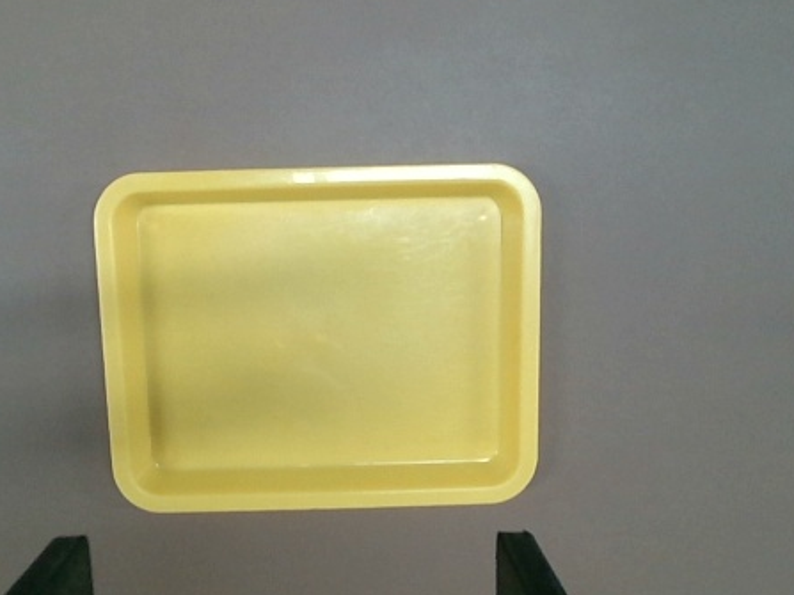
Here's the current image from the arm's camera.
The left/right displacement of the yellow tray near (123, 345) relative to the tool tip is 6.0 inches to the left.
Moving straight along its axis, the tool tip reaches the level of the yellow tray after 14.3 inches.
